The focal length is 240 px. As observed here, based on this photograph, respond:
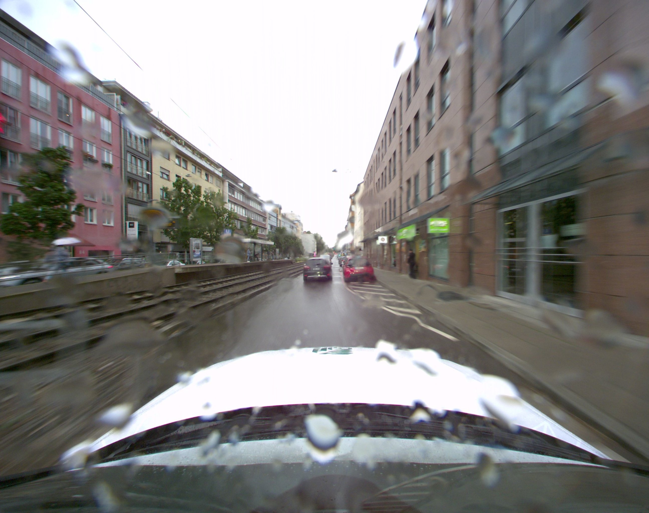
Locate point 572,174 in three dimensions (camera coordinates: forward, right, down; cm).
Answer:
(487, 489, -159)

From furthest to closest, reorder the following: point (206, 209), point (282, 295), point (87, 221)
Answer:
1. point (206, 209)
2. point (87, 221)
3. point (282, 295)

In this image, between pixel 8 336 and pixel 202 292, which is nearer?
pixel 8 336

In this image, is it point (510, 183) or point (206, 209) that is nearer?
point (510, 183)

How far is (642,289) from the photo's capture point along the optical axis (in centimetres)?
384

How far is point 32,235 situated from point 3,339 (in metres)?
15.7

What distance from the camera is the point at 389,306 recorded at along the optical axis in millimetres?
7444

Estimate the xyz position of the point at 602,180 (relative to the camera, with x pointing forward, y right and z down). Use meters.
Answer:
(4.19, 4.72, -1.27)

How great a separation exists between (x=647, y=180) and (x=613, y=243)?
103 centimetres

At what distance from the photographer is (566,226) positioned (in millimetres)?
5003

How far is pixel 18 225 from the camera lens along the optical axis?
1511 cm

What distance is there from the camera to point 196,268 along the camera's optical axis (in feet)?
55.4

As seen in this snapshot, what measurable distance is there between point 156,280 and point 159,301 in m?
5.48

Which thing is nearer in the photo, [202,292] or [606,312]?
[606,312]

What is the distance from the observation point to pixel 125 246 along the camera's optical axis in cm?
2536

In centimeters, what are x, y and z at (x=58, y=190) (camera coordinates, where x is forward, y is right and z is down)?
(1579, -1759, -412)

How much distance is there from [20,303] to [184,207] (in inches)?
1045

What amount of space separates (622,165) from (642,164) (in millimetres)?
206

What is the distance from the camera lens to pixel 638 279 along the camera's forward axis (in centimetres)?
385

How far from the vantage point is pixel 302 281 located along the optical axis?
46.5 feet

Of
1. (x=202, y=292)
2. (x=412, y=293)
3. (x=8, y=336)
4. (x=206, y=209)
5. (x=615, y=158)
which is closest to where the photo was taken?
(x=615, y=158)

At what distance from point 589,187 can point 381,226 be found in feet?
68.0

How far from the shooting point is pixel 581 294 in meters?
4.52
